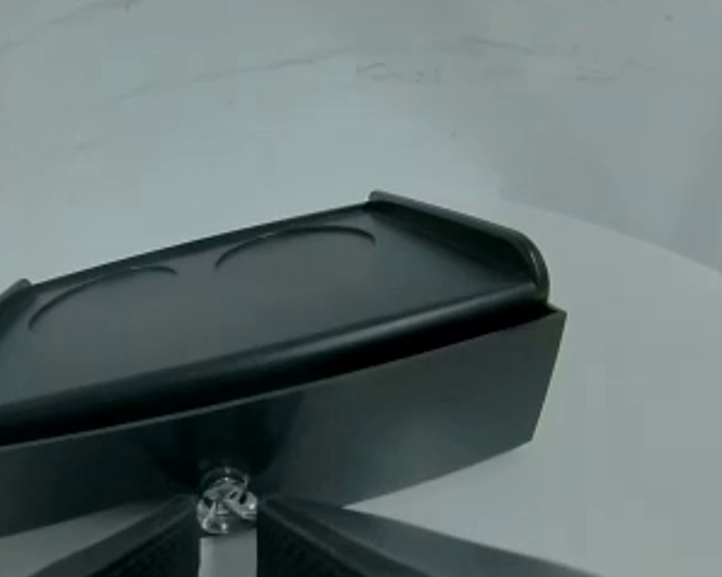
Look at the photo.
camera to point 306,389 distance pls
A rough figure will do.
4 in.

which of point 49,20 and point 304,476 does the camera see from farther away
Point 49,20.

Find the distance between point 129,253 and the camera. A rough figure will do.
14 in.

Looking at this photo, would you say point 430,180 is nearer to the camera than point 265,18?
No.

